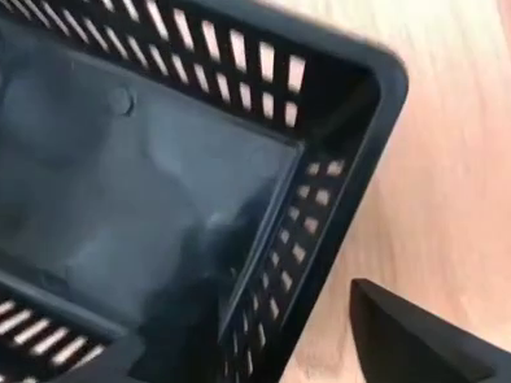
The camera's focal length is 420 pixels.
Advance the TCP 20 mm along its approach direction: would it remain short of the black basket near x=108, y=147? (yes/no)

Yes

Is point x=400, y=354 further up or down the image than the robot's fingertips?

Down

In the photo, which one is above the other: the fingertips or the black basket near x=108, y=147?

The black basket near x=108, y=147

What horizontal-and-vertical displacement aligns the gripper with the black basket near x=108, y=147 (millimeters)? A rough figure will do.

55 mm left; 34 mm up

